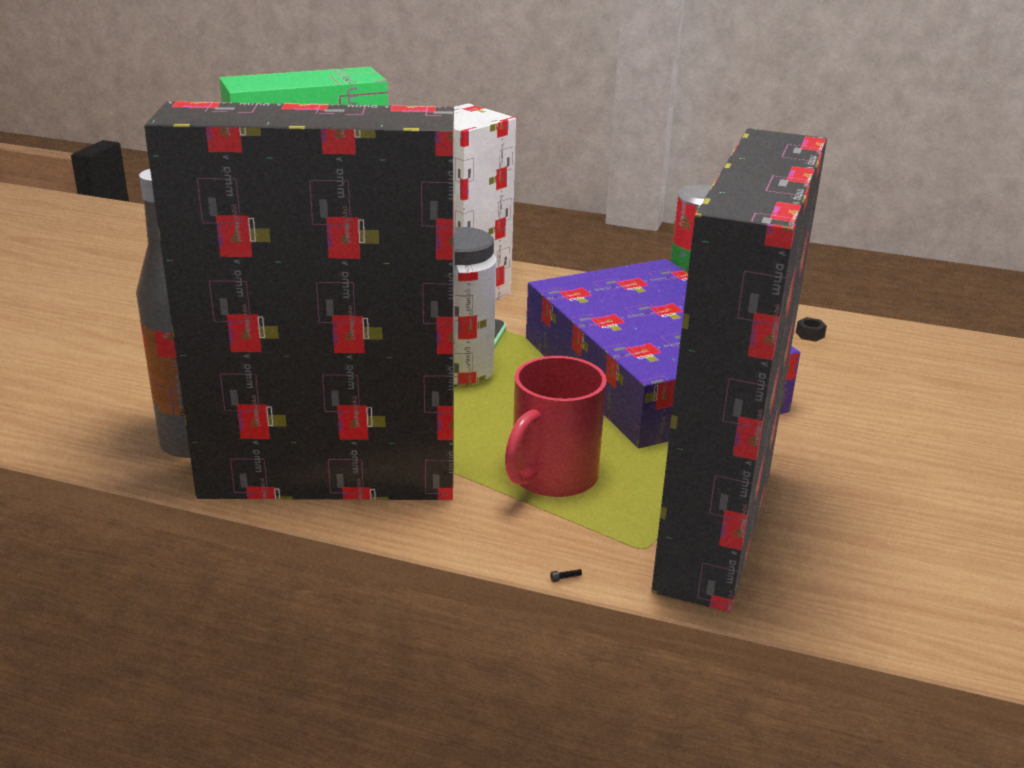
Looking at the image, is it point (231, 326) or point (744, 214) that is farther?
point (231, 326)

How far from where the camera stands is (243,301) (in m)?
0.767

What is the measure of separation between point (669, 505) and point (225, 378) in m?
0.331

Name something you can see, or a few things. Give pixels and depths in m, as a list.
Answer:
- box [734,361]: 0.663 m
- nut [811,329]: 1.108 m

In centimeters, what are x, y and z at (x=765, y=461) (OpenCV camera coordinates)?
(18.6, 5.7, 80.5)

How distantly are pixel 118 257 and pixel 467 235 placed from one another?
0.495 metres

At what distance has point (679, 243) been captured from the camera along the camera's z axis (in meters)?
1.109

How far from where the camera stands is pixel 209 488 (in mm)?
844

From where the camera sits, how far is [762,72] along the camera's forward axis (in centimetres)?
362.6

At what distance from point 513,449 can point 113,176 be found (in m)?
2.443

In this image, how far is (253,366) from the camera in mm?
793

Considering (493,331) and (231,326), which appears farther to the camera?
(493,331)

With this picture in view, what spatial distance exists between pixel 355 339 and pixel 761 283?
298 millimetres

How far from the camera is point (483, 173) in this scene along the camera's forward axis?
1090 mm

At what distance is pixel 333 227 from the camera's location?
2.435ft

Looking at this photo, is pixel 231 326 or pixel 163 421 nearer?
pixel 231 326

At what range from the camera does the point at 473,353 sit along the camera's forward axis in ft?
3.249

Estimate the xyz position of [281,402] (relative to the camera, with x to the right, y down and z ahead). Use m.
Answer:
(-0.170, 0.014, 0.808)
